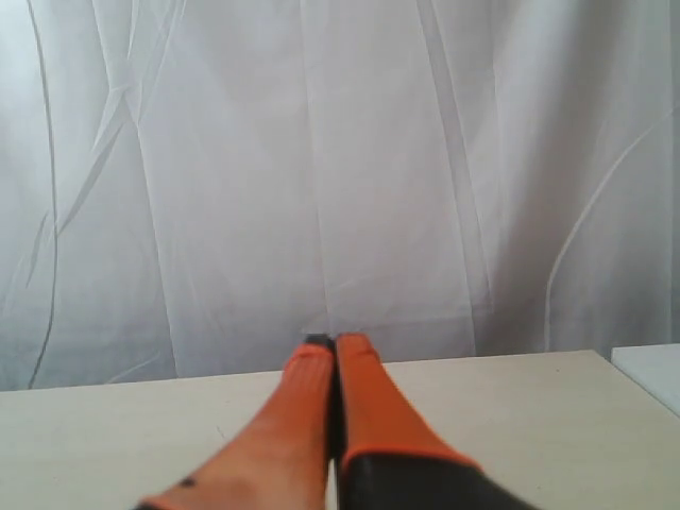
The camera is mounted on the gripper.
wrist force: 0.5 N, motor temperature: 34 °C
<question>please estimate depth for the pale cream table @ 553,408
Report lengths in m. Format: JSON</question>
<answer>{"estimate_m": 0.576}</answer>
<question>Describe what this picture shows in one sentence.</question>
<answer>An orange and black gripper points out over a pale, mostly bare tabletop, with a creased whitish sheet hanging behind it.</answer>
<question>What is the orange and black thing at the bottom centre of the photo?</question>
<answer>The robot's gripper</answer>
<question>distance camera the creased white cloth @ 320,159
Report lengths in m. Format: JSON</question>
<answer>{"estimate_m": 0.763}</answer>
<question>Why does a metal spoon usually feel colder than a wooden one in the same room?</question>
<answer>Metal carries heat away from your hand faster than wood does.</answer>
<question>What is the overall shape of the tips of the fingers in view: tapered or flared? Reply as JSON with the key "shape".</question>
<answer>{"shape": "tapered"}</answer>
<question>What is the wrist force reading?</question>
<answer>The wrist force reading is 0.5 N.</answer>
